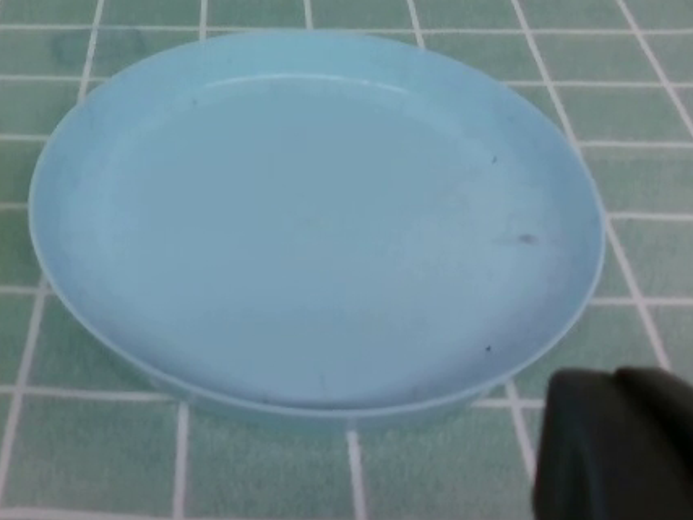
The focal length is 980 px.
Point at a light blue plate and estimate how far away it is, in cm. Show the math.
Position in the image: (314, 220)
Edges: (31, 186), (601, 264)
Apparent size = √((601 - 31)² + (264 - 186)²) = 575 px
True size ≈ 18.6 cm
Depth = focal length × true size / apparent size = 980 × 18.6 / 575 = 31.7 cm
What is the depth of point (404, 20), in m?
0.43
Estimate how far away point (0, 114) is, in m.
0.39
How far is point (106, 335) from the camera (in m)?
0.29
